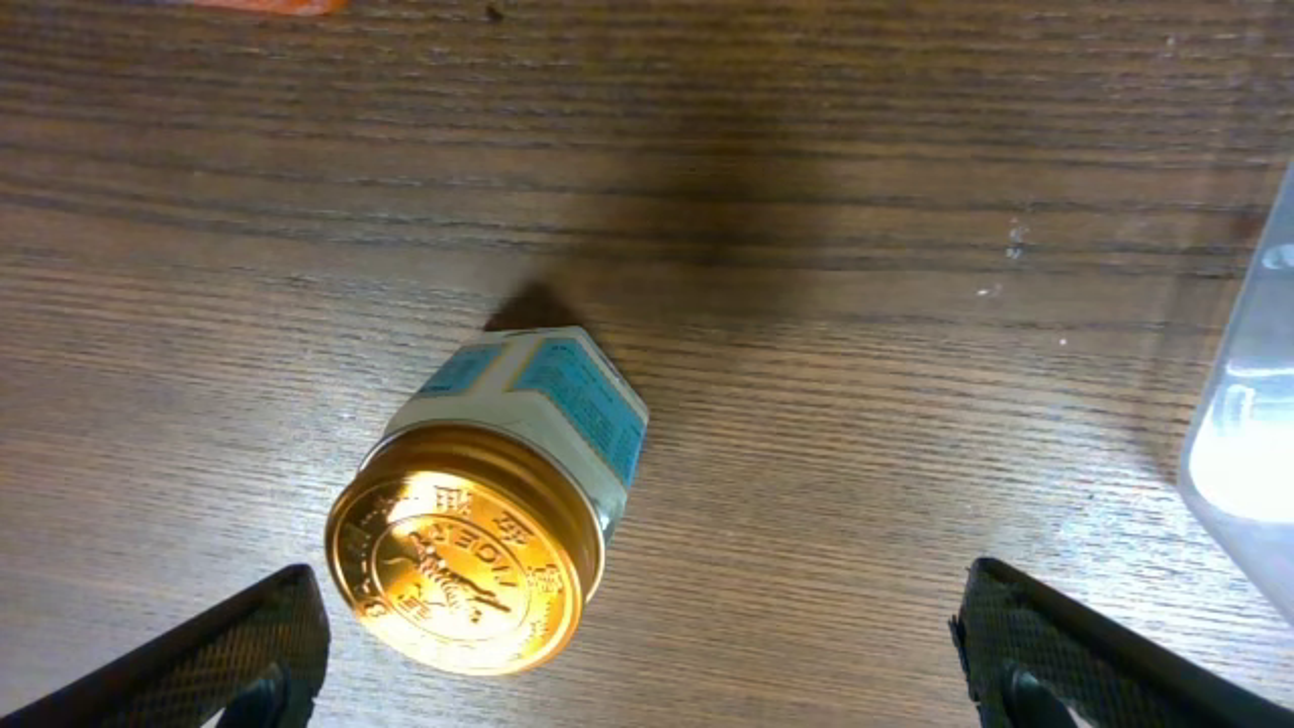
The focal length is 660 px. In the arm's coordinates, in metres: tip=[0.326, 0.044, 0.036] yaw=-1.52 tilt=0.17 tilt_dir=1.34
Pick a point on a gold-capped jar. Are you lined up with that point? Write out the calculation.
Gold-capped jar: pixel (478, 508)
Going straight down, the gripper lands at: (682, 438)
Gap right in the picture ≈ -0.022 m
Gap up in the picture ≈ 0.016 m, ignoring height (the point only appears below the landing spot because of the viewpoint)
Picture right, in the arm's axes = (cos(yaw), sin(yaw)) = (cos(-1.52), sin(-1.52)) = (0.051, -0.999)
Picture up, in the arm's axes = (-sin(yaw), cos(yaw)) = (0.999, 0.051)
Move = gap right × picture right + gap up × picture up = -0.022 × (0.051, -0.999) + 0.016 × (0.999, 0.051) = (0.015, 0.023) m
Goal = tip + move = (0.326, 0.044) + (0.015, 0.023) = (0.341, 0.067) m
Distance to move = √(0.015² + 0.023²) = 0.027 m
Lined up (within 0.02 m)? 0.027 ≥ 0.02, so no
